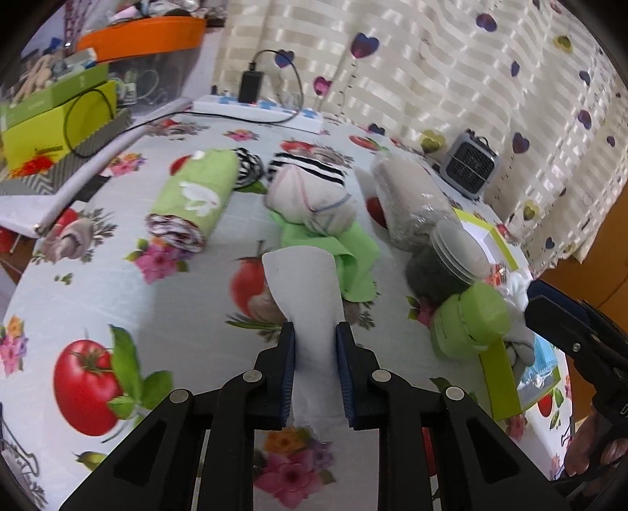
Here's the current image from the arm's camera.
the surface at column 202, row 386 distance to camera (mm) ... 122
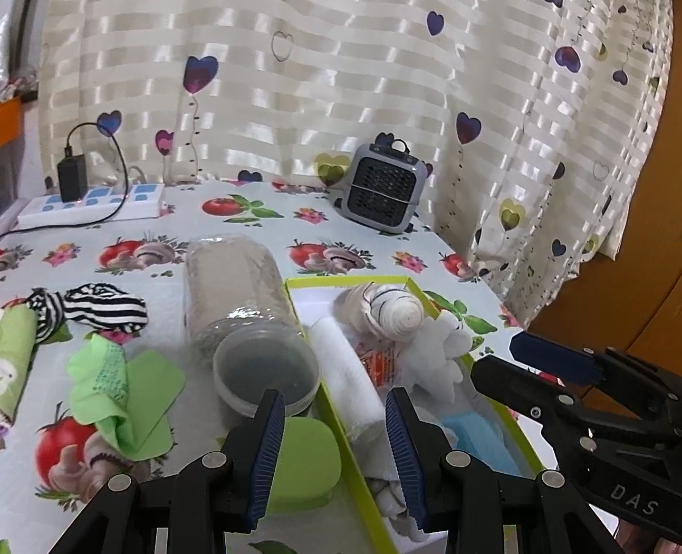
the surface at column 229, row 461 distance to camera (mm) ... 71
